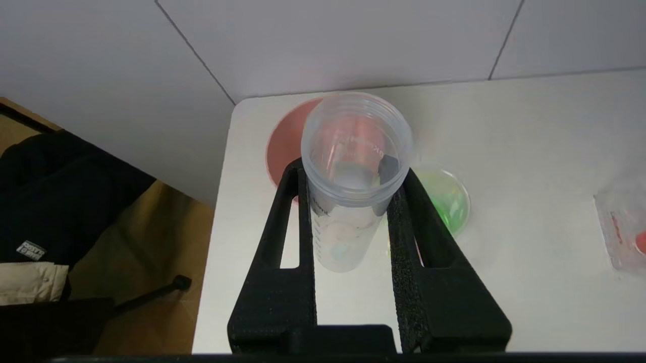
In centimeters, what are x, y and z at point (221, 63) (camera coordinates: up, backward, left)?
(16.4, -46.2, 13.9)

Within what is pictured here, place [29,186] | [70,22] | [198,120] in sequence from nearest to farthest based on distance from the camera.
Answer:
[70,22] < [198,120] < [29,186]

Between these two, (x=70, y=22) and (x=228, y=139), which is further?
(x=228, y=139)

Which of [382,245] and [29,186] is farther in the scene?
[29,186]

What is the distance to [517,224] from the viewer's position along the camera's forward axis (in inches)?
15.53

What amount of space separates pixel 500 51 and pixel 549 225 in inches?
8.96

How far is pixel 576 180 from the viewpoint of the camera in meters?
0.40

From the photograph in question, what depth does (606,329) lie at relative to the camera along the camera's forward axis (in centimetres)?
34.1

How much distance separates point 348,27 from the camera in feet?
1.28

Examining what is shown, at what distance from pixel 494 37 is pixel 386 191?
39.4cm

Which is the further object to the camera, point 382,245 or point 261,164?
point 261,164

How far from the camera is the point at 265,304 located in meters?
0.07

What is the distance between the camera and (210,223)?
1328mm

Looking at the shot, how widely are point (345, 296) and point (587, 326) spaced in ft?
0.86

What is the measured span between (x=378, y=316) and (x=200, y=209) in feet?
3.69

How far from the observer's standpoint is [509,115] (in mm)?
445

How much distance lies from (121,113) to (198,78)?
0.716 ft

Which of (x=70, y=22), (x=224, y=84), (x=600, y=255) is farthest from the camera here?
(x=224, y=84)

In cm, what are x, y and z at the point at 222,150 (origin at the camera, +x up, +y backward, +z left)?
(6.5, -75.5, 22.6)

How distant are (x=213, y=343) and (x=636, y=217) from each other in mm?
504

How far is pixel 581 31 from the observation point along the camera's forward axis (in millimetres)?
380

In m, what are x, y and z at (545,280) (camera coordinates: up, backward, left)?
(-0.116, -0.368, -0.257)

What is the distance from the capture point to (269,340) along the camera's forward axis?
0.218 feet
